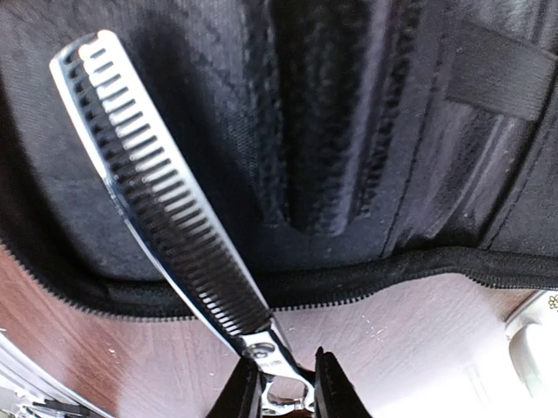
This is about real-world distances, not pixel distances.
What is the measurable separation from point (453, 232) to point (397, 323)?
0.075m

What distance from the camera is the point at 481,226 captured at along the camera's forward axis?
7.6 centimetres

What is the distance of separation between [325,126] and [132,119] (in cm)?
3.0

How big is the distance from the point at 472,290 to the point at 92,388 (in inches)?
10.06

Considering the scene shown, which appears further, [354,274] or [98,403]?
[98,403]

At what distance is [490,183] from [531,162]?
0.54 inches

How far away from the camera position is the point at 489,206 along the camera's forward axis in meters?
0.071

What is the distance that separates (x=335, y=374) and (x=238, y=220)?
0.170ft

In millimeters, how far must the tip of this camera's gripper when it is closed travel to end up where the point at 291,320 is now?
20

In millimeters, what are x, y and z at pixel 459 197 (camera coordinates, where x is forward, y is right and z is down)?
(68, 46, -3)

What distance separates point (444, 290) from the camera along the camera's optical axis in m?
0.119

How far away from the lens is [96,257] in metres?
0.062

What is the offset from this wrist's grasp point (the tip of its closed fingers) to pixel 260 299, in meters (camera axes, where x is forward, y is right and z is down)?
(-0.029, -0.007, -0.034)

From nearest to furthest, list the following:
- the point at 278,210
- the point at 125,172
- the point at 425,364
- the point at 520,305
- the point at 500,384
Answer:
the point at 125,172, the point at 278,210, the point at 520,305, the point at 425,364, the point at 500,384

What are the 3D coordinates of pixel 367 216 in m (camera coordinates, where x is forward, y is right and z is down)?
(0.067, 0.020, 0.002)

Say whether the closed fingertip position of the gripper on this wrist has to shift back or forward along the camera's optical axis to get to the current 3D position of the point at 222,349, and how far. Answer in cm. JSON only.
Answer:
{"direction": "forward", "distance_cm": 2.8}

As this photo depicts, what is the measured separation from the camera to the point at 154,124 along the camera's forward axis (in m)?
0.039

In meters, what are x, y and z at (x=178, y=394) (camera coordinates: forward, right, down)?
(0.167, -0.072, 0.128)

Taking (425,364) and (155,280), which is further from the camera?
(425,364)

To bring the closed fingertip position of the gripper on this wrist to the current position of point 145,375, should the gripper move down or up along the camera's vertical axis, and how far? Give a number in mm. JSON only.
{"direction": "down", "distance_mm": 42}

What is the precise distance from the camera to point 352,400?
62 mm

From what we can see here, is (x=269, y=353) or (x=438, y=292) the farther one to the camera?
(x=438, y=292)

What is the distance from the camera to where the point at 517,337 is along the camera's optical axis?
5.77 inches

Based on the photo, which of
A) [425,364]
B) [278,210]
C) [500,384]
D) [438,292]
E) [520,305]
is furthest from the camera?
[500,384]

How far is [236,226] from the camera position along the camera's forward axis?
6.3 cm

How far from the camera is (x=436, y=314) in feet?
0.450

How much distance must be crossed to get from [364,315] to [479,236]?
0.061 meters
